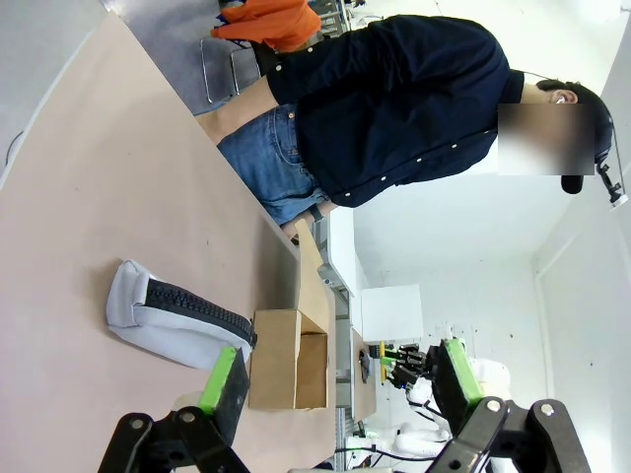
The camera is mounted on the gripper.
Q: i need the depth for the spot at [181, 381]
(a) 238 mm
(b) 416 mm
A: b
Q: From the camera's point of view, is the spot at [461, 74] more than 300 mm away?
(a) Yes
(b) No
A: a
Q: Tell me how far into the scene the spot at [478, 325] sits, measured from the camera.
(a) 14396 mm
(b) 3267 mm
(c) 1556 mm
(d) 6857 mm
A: b
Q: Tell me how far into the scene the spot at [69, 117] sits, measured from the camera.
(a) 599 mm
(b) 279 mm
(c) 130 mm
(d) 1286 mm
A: b
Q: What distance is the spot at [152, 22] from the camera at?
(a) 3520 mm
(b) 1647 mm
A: b
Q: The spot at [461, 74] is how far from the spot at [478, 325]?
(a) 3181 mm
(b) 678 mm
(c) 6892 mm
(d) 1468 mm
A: a
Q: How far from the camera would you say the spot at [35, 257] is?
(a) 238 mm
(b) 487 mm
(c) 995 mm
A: a
